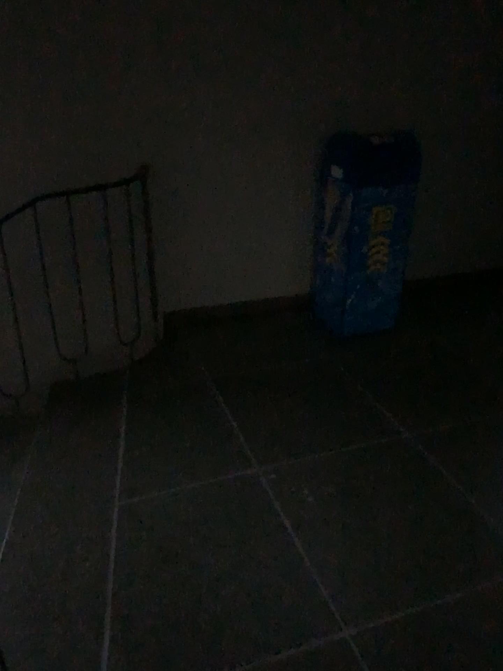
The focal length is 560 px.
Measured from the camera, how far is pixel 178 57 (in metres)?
2.82

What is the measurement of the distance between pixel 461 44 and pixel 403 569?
296cm

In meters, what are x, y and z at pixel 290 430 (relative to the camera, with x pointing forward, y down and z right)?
(2.42, 0.44, 0.17)

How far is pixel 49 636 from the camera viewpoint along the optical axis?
1561mm

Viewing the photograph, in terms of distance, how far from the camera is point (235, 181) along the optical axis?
125 inches

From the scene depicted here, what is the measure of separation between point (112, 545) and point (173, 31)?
7.75 feet

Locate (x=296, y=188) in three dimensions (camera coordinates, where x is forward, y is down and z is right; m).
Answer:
(3.32, -0.82, 0.27)

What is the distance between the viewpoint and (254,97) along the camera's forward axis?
9.91 feet

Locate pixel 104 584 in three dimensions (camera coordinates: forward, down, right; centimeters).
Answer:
(171, 78, -44)

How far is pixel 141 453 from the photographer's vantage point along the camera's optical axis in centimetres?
227

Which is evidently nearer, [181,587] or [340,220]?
[181,587]

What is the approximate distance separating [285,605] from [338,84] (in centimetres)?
267

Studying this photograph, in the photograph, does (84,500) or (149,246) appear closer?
(84,500)

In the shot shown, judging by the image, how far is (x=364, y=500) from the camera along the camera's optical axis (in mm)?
2027

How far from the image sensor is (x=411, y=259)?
380 cm

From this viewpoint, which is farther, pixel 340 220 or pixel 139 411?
pixel 340 220

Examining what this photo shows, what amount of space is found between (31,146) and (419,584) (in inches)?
99.4

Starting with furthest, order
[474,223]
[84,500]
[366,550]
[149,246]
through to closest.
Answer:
1. [474,223]
2. [149,246]
3. [84,500]
4. [366,550]

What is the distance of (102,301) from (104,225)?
22.5 inches

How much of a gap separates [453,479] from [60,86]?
2.48 meters

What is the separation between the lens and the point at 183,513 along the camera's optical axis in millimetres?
1973

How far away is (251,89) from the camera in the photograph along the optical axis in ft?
9.84

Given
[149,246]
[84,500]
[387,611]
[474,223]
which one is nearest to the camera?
[387,611]
